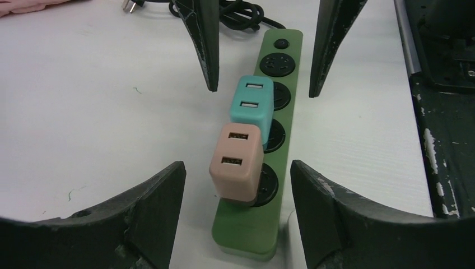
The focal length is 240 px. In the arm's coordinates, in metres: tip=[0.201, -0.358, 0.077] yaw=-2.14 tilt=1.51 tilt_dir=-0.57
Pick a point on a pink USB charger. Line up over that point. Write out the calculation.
Pink USB charger: at (236, 159)
Going straight down, the gripper lands at: (238, 165)
Offset right in the picture ~ 0.000 m
Offset up in the picture ~ 0.000 m
Picture right, in the arm's axes = (cos(yaw), sin(yaw)) = (cos(-2.14), sin(-2.14)) = (-0.539, -0.842)
Picture up, in the arm's axes = (-sin(yaw), cos(yaw)) = (0.842, -0.539)
Move = offset right * picture right + offset up * picture up = 0.000 * (-0.539, -0.842) + 0.000 * (0.842, -0.539) = (0.000, 0.000) m
Goal = tip + move = (0.201, -0.358) + (0.000, 0.000) = (0.201, -0.358) m
Distance to move = sqrt(0.000**2 + 0.000**2) = 0.000 m
Lined up to begin with (within 0.02 m)? 0.000 < 0.02, so yes
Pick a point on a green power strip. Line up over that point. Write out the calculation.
Green power strip: at (247, 236)
Going straight down, the gripper lands at: (238, 165)
Offset right in the picture ~ 0.000 m
Offset up in the picture ~ -0.032 m
Picture right, in the arm's axes = (cos(yaw), sin(yaw)) = (cos(-2.14), sin(-2.14)) = (-0.539, -0.842)
Picture up, in the arm's axes = (-sin(yaw), cos(yaw)) = (0.842, -0.539)
Move = offset right * picture right + offset up * picture up = 0.000 * (-0.539, -0.842) + (-0.032) * (0.842, -0.539) = (-0.027, 0.017) m
Goal = tip + move = (0.201, -0.358) + (-0.027, 0.017) = (0.174, -0.341) m
Distance to move = sqrt((-0.027)**2 + 0.017**2) = 0.032 m
Lined up to begin with (within 0.02 m)? 0.032 >= 0.02, so no
